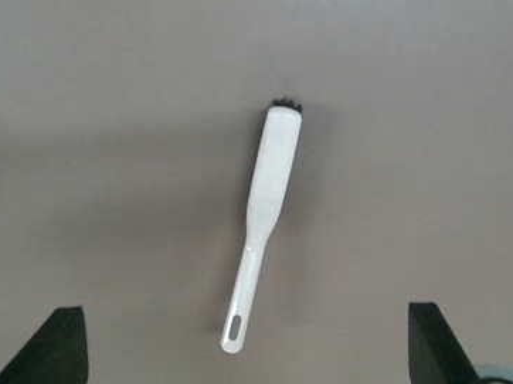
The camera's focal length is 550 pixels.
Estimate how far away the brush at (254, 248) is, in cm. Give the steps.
Real size ≈ 27.9 cm
Endpoints: (231, 354), (286, 106)
Apparent size = sqrt((286 - 231)^2 + (354 - 106)^2) = 254 px
Distance from the camera = focal length * real size / apparent size = 550 * 27.9 / 254 = 60.4 cm
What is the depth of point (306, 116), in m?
0.648
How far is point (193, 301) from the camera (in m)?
0.686
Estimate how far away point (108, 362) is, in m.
0.698
